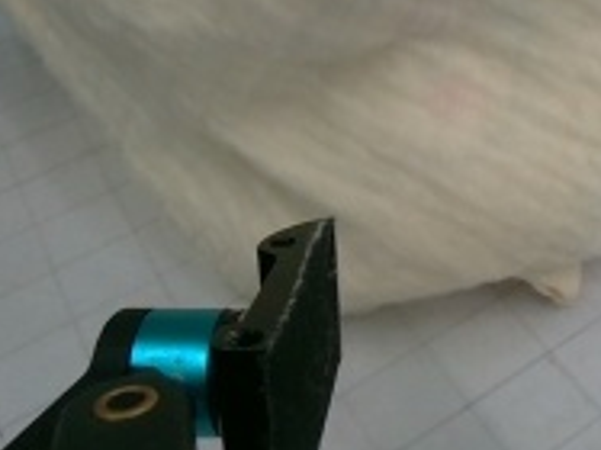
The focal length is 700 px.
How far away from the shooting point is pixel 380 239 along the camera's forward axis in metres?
0.16

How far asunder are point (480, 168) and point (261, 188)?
5.2 centimetres

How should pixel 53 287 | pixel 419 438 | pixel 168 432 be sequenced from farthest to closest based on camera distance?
pixel 53 287 → pixel 419 438 → pixel 168 432

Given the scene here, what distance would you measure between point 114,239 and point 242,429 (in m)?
0.14

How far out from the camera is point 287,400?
7.6 cm

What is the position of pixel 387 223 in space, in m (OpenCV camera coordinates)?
(0.020, 0.000, 0.160)

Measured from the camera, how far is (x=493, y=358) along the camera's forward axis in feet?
0.53

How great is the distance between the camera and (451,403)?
156mm

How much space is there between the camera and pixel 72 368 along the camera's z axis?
184 millimetres

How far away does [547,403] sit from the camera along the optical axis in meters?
0.15

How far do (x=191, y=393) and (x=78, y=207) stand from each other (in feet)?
0.51

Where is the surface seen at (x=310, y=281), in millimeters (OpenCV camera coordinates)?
(1, 7, 89)

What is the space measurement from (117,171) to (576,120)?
13.9 centimetres

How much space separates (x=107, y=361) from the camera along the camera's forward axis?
0.262 feet

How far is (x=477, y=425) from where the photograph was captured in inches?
5.99

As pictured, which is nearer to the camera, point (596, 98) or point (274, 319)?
point (274, 319)

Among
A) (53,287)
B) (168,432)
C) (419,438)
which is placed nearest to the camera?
(168,432)

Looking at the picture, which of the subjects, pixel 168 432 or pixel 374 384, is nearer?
pixel 168 432

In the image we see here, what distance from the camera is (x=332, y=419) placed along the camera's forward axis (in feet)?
0.52

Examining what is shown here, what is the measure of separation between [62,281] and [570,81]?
0.470 ft

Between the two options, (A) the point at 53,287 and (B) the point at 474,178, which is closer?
(B) the point at 474,178

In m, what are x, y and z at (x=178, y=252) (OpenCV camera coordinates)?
(-0.033, 0.008, 0.200)

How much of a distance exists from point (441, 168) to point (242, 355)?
0.312 ft
